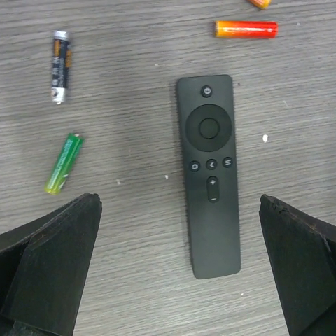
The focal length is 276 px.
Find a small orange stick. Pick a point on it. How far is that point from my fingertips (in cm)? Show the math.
Where the fingertips would meet: pixel (179, 203), depth ~ 14.9 cm
Small orange stick: pixel (246, 28), depth ~ 18.0 cm
Forward = object depth - fingertip depth = 18.0 - 14.9 = 3.1 cm
Right of the fingertips ~ 4.3 cm
Down from the fingertips ~ -11.1 cm
Total distance = sqrt(forward**2 + right**2 + down**2) = sqrt(3.1**2 + 4.3**2 + (-11.1)**2) = 12.3 cm
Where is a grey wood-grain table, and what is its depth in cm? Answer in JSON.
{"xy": [325, 105], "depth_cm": 21.1}
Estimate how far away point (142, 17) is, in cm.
17.6
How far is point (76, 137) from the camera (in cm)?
17.7
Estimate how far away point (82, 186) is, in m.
0.193
